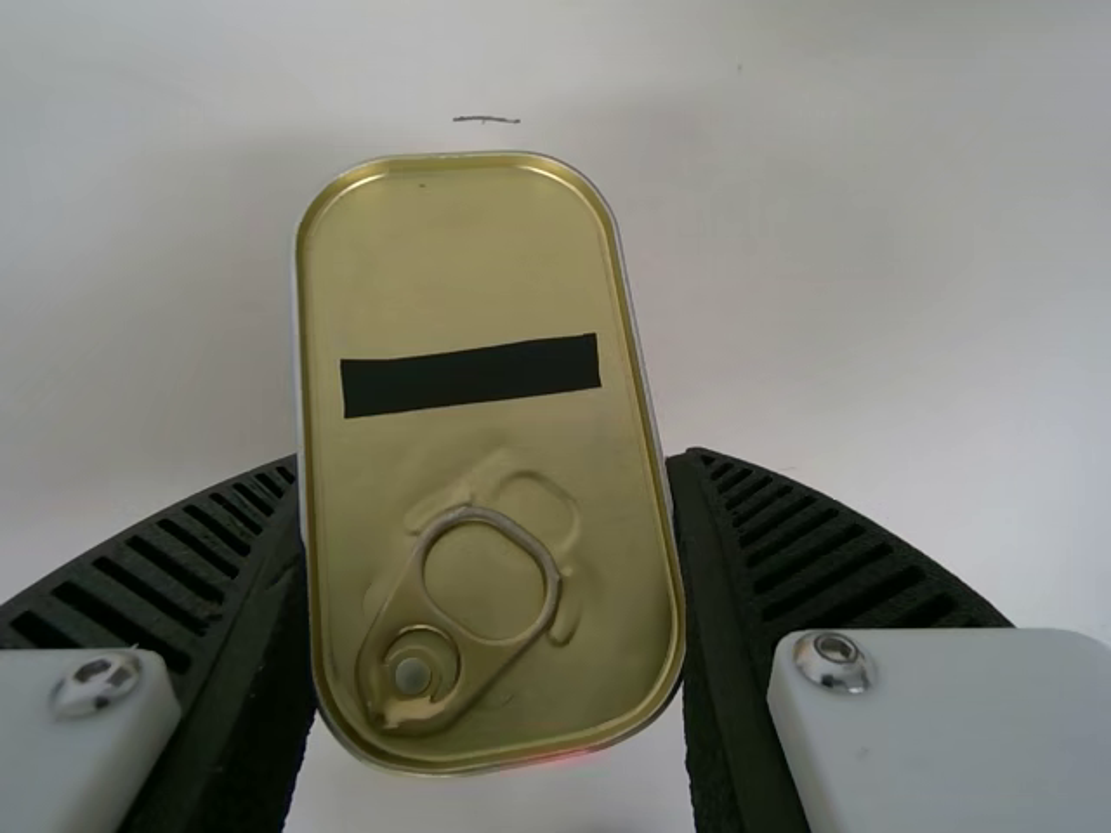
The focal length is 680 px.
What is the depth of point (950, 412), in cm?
25.1
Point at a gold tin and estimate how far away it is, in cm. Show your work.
Location: (495, 590)
Edges: (461, 154), (507, 763)
Size in pixels = sqrt((507 - 461)^2 + (763 - 154)^2) = 611 px
Actual size: about 9.6 cm
Distance = focal length * actual size / size in pixels = 680 * 9.6 / 611 = 10.7 cm
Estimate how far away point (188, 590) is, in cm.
8.6
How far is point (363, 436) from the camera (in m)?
0.10
